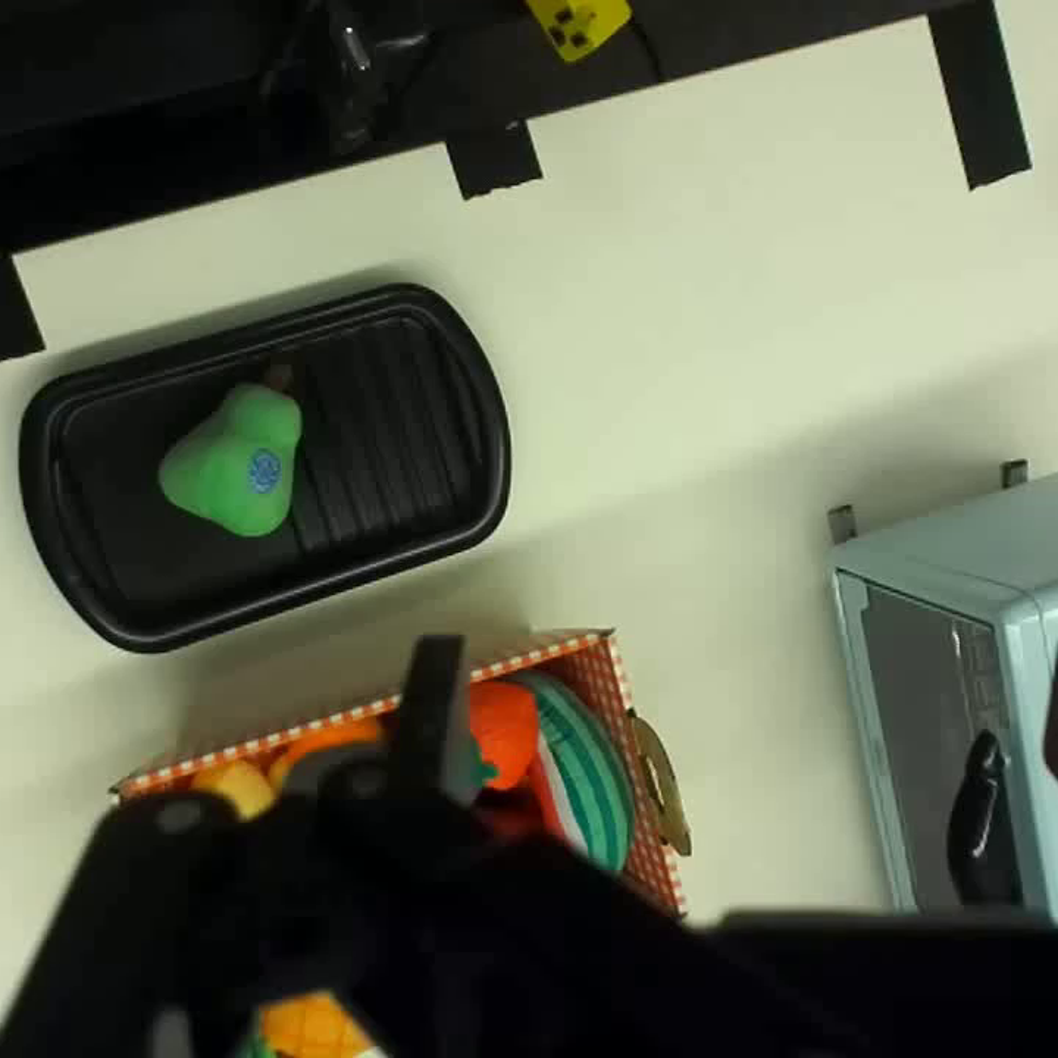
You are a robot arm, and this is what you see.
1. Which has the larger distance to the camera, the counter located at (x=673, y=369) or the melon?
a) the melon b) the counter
b
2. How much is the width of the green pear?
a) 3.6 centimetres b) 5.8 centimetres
b
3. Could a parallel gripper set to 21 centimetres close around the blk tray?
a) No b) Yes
b
